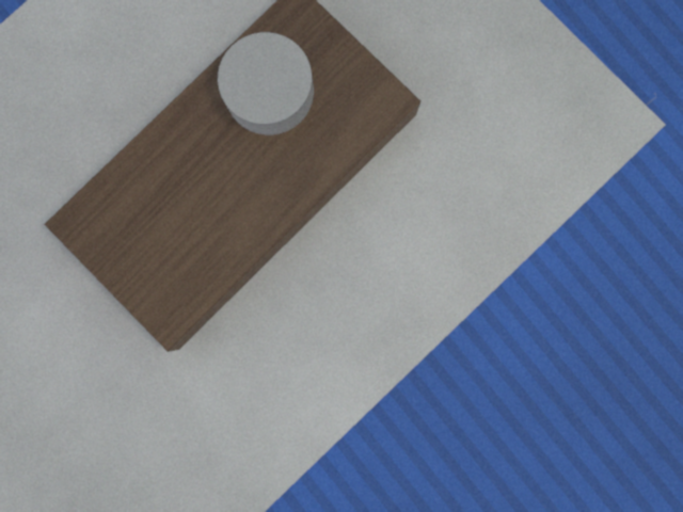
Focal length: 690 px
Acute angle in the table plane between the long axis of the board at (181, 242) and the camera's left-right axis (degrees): 45
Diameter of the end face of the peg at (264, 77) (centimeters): 3.2
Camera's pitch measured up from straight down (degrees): 5
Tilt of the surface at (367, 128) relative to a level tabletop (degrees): 0
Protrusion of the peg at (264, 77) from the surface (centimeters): 1.4
